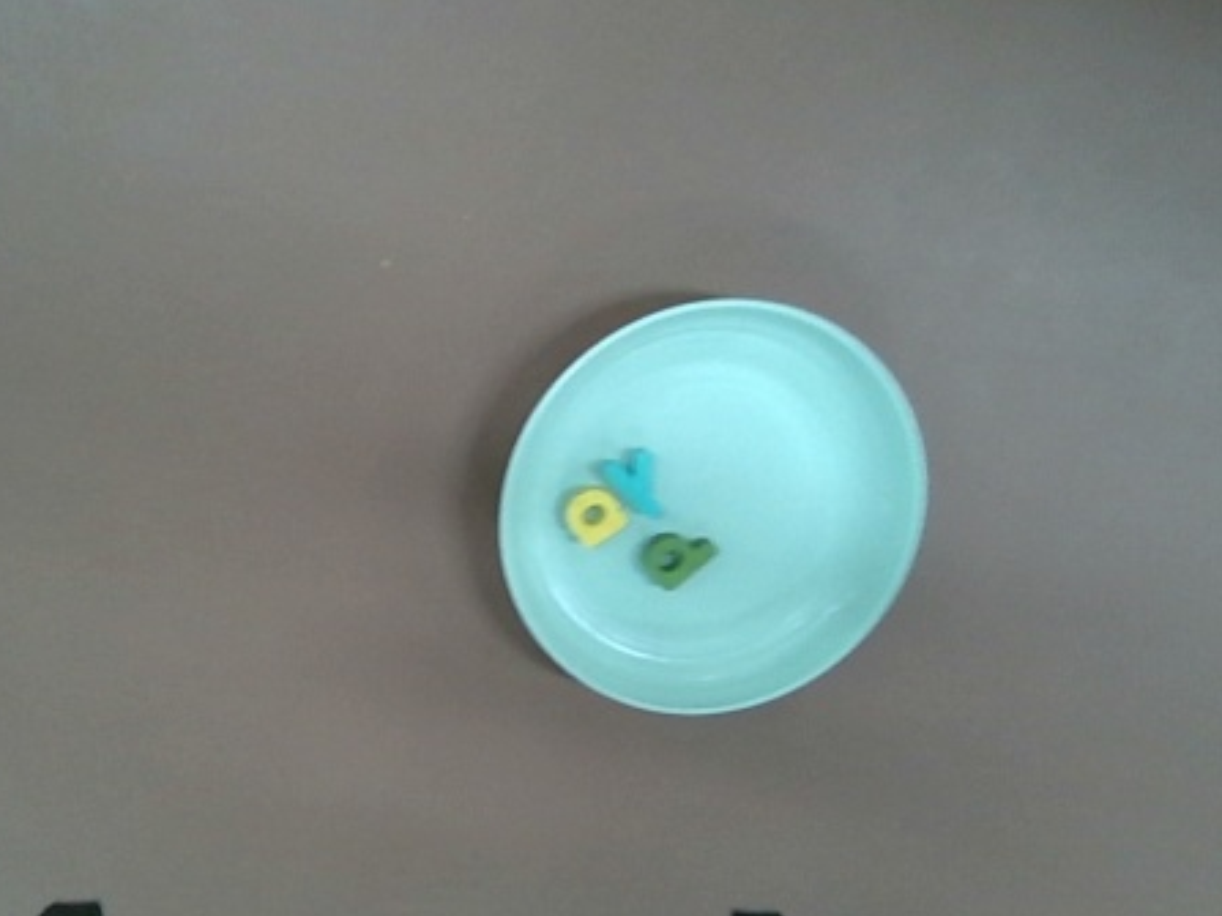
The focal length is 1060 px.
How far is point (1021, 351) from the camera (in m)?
0.500
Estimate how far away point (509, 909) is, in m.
0.571
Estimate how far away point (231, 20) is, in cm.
42.1
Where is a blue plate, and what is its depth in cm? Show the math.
Pixel: (777, 433)
Edges: (501, 507), (925, 507)
Size in pixels = 925 - 501 = 424 px
True size ≈ 19.8 cm
Distance from the camera = focal length × true size / size in pixels = 1060 × 19.8 / 424 = 49.5 cm
